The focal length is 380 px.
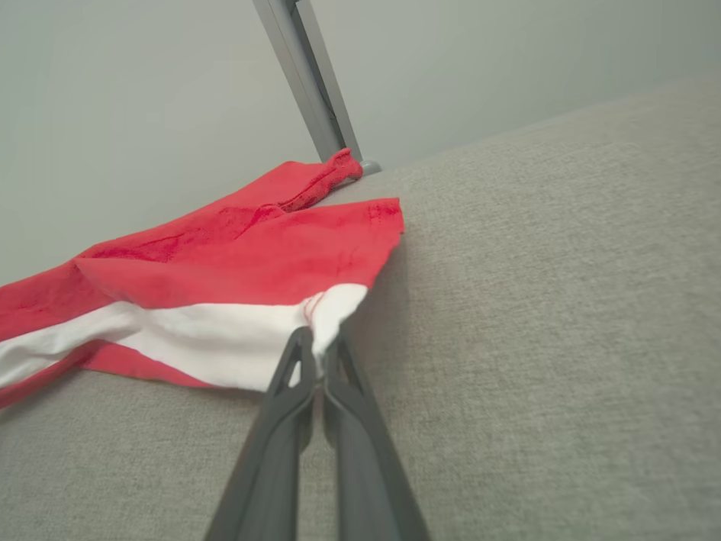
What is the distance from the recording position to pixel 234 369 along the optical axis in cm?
14.6

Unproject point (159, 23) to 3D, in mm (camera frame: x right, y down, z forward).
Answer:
(-272, -336, 498)

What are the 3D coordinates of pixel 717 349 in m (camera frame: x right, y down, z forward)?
(0.109, 0.024, 0.123)

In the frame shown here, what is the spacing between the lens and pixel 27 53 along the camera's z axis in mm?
507

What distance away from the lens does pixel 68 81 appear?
0.535 metres

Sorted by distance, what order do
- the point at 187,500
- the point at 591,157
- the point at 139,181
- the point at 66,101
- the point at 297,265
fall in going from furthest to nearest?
the point at 139,181
the point at 66,101
the point at 591,157
the point at 297,265
the point at 187,500

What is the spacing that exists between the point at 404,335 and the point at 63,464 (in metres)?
0.180

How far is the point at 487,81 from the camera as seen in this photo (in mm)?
553

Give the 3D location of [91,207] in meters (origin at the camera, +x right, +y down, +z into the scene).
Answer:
(-0.522, -0.126, 0.678)

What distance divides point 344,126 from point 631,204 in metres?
0.477

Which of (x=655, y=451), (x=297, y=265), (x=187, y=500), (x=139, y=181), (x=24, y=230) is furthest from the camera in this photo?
(x=24, y=230)

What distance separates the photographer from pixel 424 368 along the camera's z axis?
0.146m

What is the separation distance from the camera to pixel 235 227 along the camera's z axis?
24.4 centimetres

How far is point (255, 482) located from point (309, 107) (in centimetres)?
59.5

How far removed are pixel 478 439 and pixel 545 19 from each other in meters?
0.558

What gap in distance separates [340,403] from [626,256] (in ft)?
0.466

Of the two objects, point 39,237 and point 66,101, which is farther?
point 39,237

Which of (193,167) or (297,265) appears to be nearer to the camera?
(297,265)

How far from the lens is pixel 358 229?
21.2 cm

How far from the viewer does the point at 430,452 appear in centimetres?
12.2

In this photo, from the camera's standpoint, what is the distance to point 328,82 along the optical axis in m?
0.555

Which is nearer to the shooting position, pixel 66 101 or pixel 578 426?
pixel 578 426

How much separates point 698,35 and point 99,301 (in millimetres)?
714
